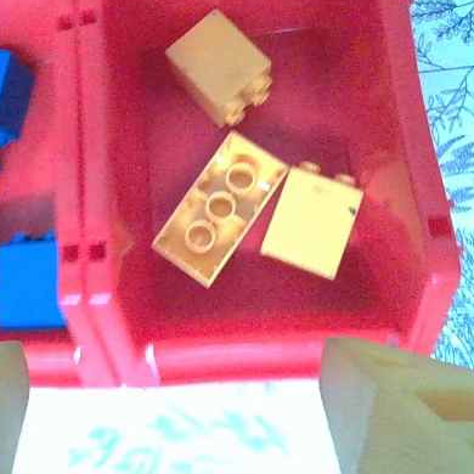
Q: Does dragging the bright red plastic three-compartment tray seen at <112, 148> leftward take it away from the middle of the image?
A. yes B. no
A: A
Q: Which side of the photo is the bright red plastic three-compartment tray seen at <112, 148> on, right or left?
A. left B. right
A: A
